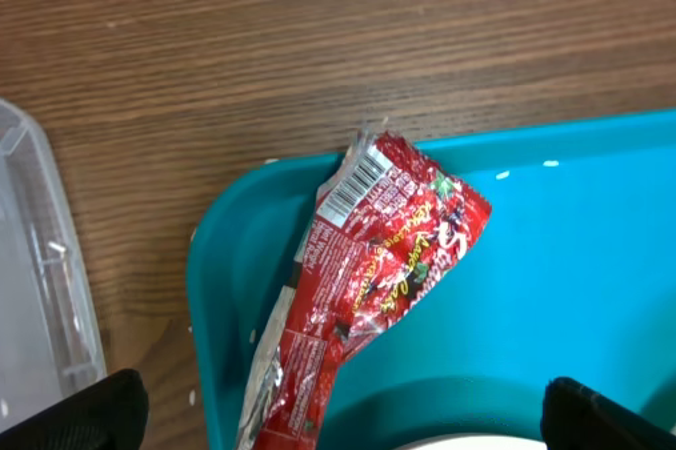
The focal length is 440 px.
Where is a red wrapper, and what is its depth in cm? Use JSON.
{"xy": [400, 220], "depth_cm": 17.0}
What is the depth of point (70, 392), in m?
0.188
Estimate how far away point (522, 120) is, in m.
0.196
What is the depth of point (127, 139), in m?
0.190
